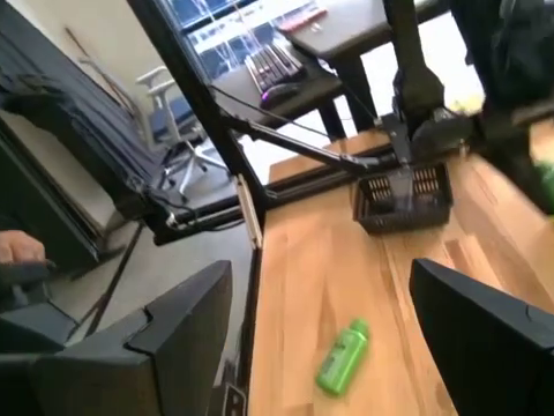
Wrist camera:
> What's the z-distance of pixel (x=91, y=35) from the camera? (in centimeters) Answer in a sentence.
From where the picture was taken, pixel (x=91, y=35) is about 302 cm away.
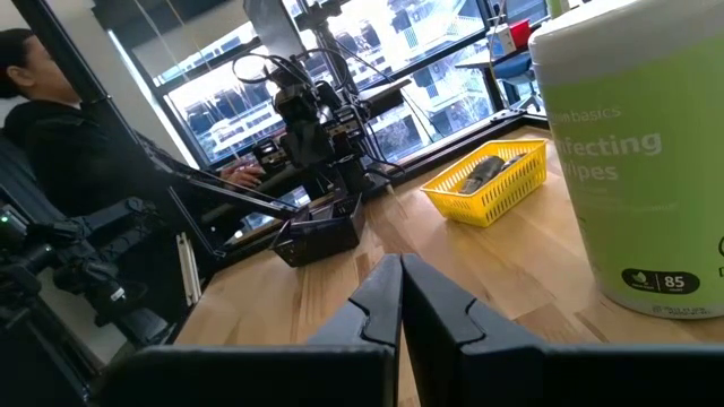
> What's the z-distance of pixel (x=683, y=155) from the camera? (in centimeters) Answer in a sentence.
From where the picture was taken, pixel (x=683, y=155) is about 20 cm away.
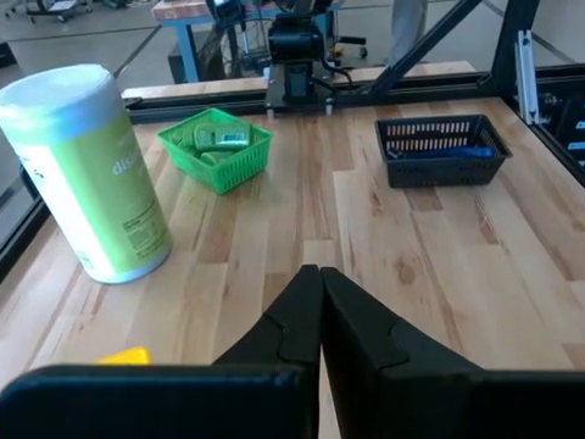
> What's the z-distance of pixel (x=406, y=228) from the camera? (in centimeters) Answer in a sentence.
From where the picture was taken, pixel (x=406, y=228) is about 48 cm away.
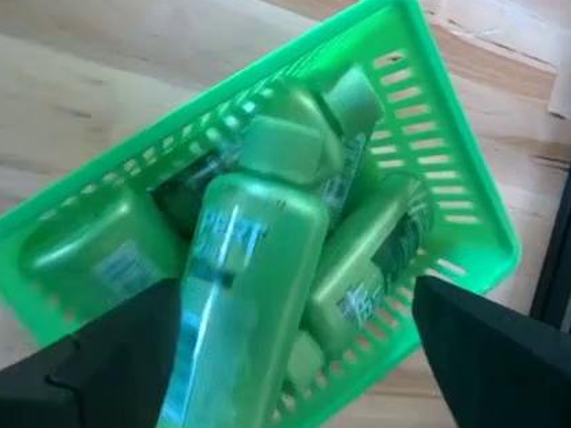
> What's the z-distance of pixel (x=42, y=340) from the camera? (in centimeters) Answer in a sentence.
From where the picture was taken, pixel (x=42, y=340) is about 12 cm away.
